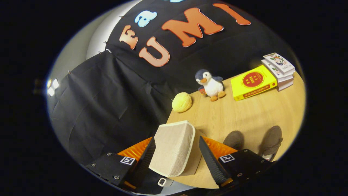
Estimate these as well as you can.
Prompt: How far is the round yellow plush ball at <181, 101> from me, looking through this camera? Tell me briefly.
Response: 0.640 m, roughly.

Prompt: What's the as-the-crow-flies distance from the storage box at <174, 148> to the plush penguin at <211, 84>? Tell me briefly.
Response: Roughly 0.451 m in a straight line.

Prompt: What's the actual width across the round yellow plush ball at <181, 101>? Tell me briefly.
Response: Somewhere near 0.151 m.

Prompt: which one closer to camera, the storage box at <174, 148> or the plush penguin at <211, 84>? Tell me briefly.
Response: the storage box

